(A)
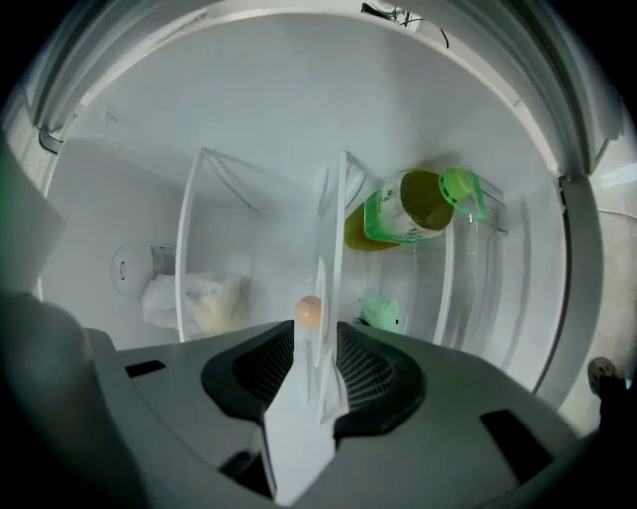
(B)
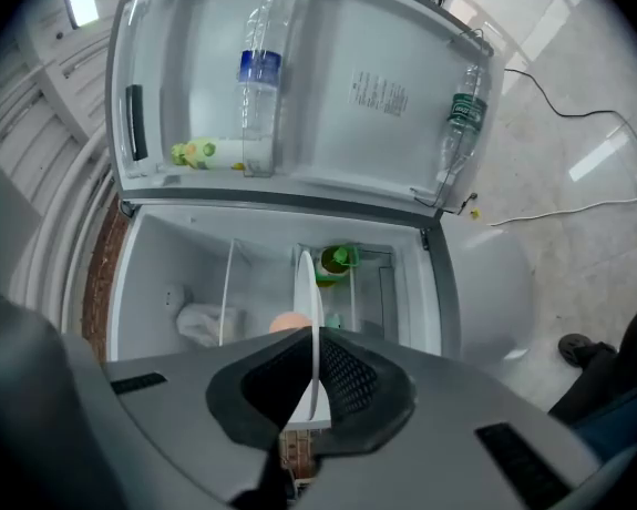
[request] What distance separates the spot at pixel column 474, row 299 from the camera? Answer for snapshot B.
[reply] 33.1 cm, roughly.
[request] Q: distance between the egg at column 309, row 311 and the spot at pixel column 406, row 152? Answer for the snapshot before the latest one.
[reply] Around 24.1 cm, point to point.
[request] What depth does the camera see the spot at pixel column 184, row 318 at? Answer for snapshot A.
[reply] Approximately 15.1 cm.
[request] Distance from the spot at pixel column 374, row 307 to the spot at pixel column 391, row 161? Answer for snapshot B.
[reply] roughly 40.4 cm
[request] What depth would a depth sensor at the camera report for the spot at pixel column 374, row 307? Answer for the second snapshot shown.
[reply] 49.0 cm from the camera.
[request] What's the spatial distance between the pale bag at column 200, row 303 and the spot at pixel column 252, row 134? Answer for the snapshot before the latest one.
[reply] Somewhere around 32.0 cm.
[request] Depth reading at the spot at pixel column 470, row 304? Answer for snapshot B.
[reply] Estimated at 32.3 cm.
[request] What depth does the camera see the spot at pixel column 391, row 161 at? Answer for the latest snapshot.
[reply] About 28.2 cm from the camera.
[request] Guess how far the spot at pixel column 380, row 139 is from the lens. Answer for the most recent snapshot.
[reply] Roughly 25.7 cm.
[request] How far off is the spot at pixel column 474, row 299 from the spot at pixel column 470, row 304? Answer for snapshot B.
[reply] Looks like 2.7 cm.
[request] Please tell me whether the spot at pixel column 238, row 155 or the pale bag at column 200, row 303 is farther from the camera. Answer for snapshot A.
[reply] The pale bag at column 200, row 303 is the farther one.
